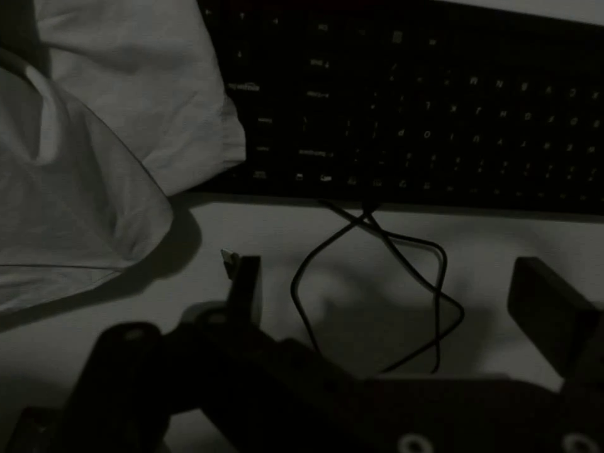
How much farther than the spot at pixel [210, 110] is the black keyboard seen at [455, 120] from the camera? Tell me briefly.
Just about 47 millimetres.

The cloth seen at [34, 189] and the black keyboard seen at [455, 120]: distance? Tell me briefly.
266 millimetres or so.

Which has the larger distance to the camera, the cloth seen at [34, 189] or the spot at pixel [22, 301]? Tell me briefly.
The spot at pixel [22, 301], I'd say.

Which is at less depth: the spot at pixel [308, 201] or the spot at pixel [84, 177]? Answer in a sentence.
The spot at pixel [84, 177] is closer to the camera.

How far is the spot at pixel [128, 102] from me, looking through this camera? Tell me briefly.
275 millimetres or so.

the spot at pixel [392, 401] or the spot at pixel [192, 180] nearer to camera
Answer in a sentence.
That's the spot at pixel [392, 401].

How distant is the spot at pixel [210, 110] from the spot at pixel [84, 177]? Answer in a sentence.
It comes to 80 millimetres.

